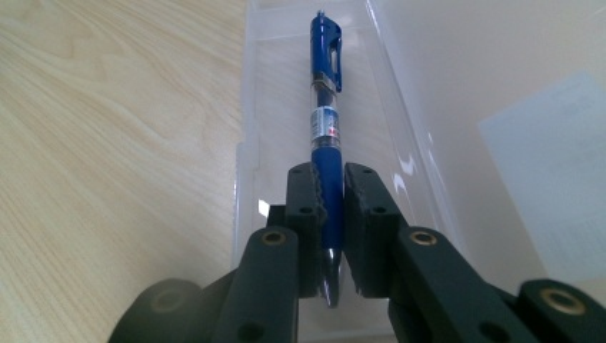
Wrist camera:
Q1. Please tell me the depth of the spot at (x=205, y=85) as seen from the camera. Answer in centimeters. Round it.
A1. 18

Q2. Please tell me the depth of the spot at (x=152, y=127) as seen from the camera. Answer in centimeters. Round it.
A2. 17

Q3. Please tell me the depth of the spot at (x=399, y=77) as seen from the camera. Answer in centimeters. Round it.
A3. 17

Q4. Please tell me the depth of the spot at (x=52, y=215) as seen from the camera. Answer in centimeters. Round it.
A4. 14

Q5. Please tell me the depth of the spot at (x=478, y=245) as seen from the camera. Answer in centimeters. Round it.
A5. 12

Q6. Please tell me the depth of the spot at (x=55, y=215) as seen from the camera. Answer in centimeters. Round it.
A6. 14

